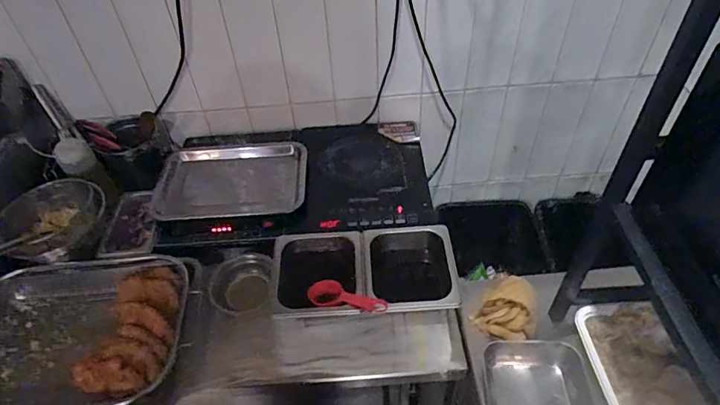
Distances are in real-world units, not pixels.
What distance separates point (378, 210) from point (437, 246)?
13.5cm

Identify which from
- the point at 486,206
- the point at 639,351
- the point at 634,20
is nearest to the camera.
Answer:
the point at 639,351

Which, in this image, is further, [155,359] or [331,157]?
[331,157]

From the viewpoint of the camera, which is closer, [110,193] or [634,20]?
[634,20]

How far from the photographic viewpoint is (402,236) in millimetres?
873

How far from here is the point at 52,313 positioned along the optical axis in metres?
0.894

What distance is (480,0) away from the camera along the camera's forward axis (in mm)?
913

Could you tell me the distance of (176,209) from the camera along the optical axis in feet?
3.240

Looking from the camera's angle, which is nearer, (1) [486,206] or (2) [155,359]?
(2) [155,359]

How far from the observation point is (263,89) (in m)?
1.100

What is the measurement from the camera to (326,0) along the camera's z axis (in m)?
0.852

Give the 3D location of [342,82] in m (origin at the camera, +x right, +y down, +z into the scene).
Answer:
(-0.040, -0.275, 1.057)

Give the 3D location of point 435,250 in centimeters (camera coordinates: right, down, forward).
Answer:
(14.9, 9.5, 91.0)

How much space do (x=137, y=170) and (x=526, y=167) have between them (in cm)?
100.1

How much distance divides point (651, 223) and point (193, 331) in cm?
71.0

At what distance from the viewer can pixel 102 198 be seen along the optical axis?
1.037m

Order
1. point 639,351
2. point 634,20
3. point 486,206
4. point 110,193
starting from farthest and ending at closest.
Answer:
point 486,206, point 110,193, point 634,20, point 639,351

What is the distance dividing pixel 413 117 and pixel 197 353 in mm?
701

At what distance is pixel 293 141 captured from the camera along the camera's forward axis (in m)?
1.062

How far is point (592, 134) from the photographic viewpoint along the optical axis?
118.7cm

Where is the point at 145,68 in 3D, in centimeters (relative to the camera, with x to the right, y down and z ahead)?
(-59.3, -36.9, 127.5)

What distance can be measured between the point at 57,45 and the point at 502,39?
109.4 centimetres

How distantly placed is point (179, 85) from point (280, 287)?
0.560 m
